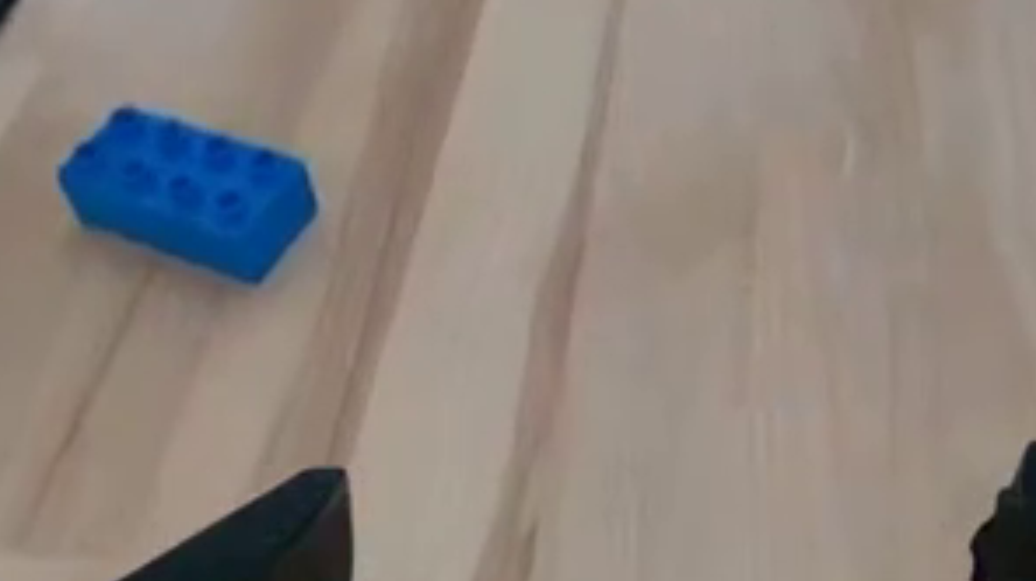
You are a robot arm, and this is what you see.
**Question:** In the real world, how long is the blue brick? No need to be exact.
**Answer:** Estimated 7 centimetres.

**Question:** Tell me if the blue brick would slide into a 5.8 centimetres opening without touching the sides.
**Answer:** yes

